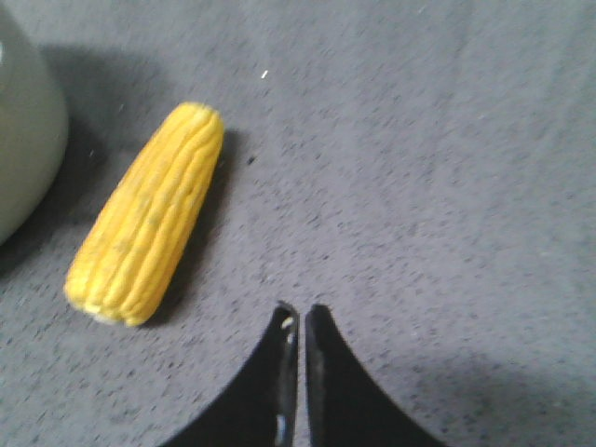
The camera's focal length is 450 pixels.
the corn seen at (123, 267) lateral side: Left
fingertip plane to the corn seen at (123, 267): 0.12 m
